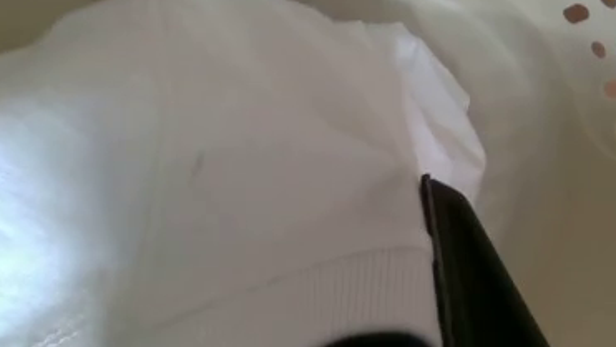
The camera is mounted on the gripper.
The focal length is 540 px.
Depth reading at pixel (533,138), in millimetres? Around 416 mm
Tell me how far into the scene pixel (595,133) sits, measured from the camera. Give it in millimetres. Around 387 mm
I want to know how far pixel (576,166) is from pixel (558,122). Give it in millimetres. Around 38 mm
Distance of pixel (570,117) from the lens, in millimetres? Around 401 mm
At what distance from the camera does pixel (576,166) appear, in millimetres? Around 398 mm
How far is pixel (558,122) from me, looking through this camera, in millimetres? Around 407 mm
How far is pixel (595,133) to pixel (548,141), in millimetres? Around 36 mm
